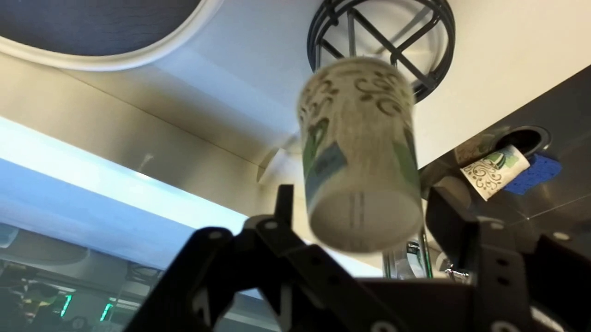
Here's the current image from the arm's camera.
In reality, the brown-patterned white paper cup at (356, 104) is 0.063 m wide.
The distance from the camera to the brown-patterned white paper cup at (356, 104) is 0.201 m.
